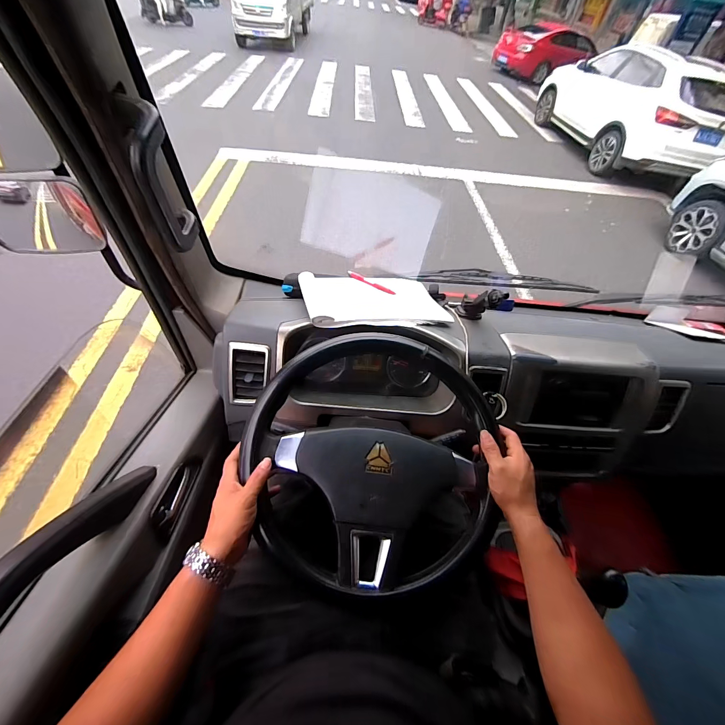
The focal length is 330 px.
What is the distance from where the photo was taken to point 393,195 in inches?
33.94

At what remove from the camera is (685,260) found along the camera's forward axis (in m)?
0.938

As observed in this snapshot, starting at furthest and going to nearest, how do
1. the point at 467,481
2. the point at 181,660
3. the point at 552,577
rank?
the point at 467,481 → the point at 552,577 → the point at 181,660

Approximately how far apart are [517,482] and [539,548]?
0.276 feet

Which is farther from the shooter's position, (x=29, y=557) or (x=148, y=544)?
(x=148, y=544)

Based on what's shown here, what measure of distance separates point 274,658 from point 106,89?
74.1cm

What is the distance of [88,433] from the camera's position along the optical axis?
203.6 cm

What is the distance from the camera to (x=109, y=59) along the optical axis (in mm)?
378

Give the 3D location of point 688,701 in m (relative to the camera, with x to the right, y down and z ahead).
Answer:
(0.603, 0.628, 0.617)

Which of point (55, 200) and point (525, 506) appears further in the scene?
point (55, 200)

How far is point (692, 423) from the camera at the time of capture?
107.4cm

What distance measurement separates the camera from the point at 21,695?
1.101ft

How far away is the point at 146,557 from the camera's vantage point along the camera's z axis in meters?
0.503

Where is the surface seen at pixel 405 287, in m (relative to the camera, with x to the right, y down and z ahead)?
(0.104, -0.184, 0.818)

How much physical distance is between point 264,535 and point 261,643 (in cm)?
15.1

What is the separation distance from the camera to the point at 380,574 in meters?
0.473

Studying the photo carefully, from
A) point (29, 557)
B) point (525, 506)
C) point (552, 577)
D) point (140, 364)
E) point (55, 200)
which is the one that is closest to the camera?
point (29, 557)

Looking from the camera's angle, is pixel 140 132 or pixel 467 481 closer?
pixel 140 132

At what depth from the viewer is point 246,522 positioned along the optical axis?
43.4 cm

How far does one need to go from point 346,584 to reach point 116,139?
65.1 centimetres

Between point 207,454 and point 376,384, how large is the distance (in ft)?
1.278

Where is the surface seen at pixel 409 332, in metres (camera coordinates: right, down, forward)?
(0.096, -0.061, 0.681)

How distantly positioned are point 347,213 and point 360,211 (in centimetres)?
3.4
